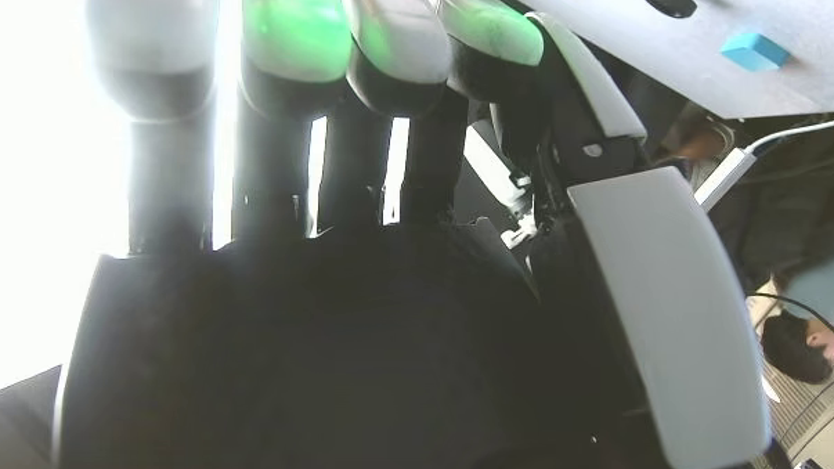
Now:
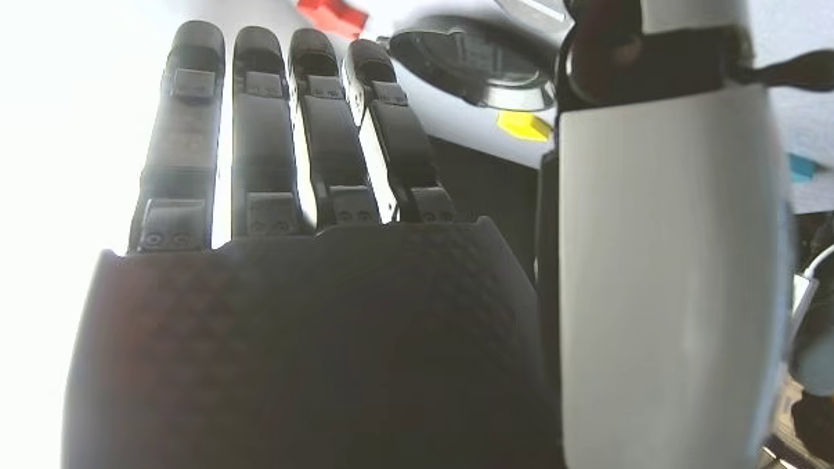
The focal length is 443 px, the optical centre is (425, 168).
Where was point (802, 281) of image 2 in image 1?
[739, 154]
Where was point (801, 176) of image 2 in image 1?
[770, 62]
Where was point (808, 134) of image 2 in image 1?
[776, 18]
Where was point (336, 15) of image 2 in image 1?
out of view
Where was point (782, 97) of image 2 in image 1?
out of view
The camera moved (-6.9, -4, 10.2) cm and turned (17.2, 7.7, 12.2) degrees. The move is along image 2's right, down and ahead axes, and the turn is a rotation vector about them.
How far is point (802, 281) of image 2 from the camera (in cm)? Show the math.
Same point in image 1: (739, 154)
Lens distortion: too large to triangulate
Estimated depth ~ 37.8 cm
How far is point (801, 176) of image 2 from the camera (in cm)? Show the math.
Same point in image 1: (770, 62)
Lens distortion: too large to triangulate
Estimated depth ~ 37.2 cm
